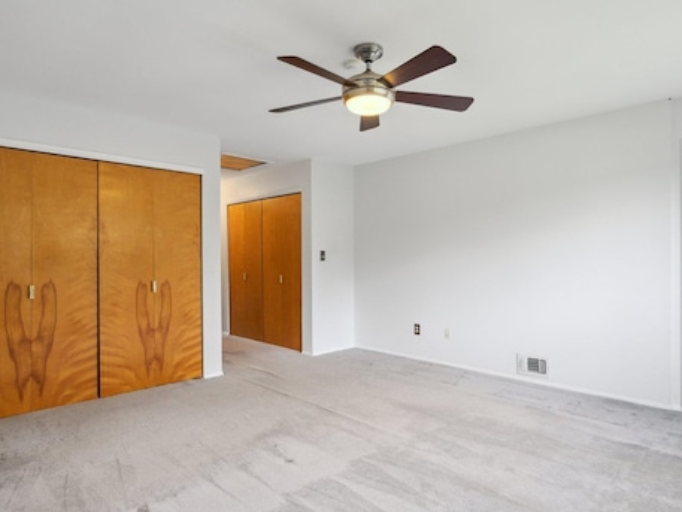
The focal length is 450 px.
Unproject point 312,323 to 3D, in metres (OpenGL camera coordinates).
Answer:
(-0.35, -0.84, -5.54)

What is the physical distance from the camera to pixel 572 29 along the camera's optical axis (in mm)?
2429

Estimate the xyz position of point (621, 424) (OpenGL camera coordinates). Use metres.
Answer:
(2.04, -1.22, -3.12)

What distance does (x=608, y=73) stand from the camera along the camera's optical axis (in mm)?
2994

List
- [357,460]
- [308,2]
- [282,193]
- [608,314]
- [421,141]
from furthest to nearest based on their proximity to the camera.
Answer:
[282,193] > [421,141] > [608,314] > [357,460] > [308,2]

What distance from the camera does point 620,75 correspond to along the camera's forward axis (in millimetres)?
3013

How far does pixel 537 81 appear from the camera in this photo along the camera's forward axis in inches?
123

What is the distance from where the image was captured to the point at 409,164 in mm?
5334

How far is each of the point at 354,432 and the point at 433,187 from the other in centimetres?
300

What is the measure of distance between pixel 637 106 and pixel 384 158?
274cm

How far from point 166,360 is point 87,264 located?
1.13 meters

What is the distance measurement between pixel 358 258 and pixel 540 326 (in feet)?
8.30

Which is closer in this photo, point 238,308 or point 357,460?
point 357,460

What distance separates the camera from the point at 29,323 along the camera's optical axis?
3.57 metres

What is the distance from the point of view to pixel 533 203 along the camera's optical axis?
4218 mm

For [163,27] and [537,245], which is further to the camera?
[537,245]

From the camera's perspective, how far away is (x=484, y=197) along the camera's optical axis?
15.1 feet

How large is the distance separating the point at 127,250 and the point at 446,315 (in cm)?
329

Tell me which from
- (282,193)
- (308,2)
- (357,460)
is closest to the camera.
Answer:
(308,2)

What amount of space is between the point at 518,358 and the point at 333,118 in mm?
2884

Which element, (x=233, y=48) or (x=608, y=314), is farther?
(x=608, y=314)

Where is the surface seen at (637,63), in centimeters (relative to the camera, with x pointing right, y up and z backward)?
(191, 123, -283)

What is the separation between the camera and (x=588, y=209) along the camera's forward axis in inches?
152
